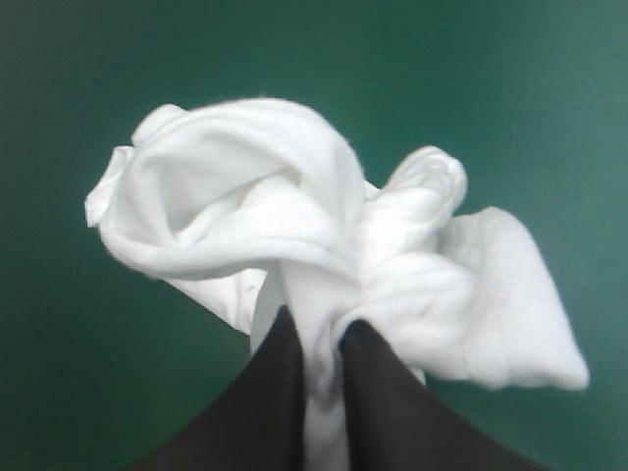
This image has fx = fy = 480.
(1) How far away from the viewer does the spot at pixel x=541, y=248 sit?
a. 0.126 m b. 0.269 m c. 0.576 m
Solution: b
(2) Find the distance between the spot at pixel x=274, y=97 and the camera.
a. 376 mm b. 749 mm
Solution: a
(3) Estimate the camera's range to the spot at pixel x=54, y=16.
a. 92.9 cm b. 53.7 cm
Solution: b
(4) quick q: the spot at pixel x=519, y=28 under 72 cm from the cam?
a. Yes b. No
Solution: a
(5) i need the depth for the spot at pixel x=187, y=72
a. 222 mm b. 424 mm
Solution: b
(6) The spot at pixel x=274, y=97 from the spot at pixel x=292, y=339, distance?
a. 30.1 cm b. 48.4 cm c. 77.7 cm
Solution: a
